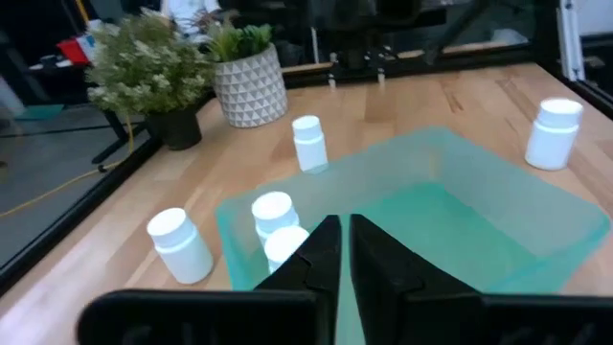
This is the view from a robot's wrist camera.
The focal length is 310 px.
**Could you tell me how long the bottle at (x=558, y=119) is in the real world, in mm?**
It measures roughly 77 millimetres.

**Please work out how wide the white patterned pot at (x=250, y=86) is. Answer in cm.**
Looks like 12.0 centimetres.

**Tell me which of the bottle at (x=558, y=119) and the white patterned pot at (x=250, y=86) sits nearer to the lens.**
The bottle, I think.

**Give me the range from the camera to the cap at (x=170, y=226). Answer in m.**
The depth is 0.273 metres.

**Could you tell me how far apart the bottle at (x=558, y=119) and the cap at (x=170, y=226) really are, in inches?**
Estimated: 15.6 inches.

